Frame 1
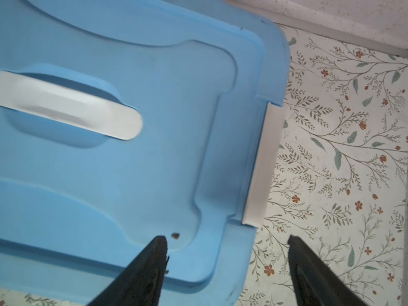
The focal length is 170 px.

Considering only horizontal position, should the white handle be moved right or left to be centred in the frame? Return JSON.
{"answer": "right"}

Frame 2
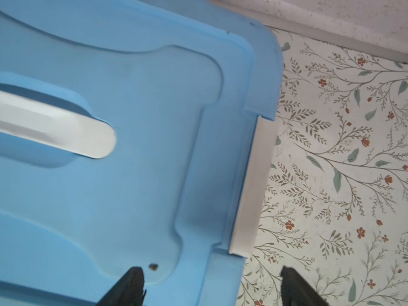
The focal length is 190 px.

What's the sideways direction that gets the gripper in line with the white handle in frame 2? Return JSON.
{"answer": "left"}

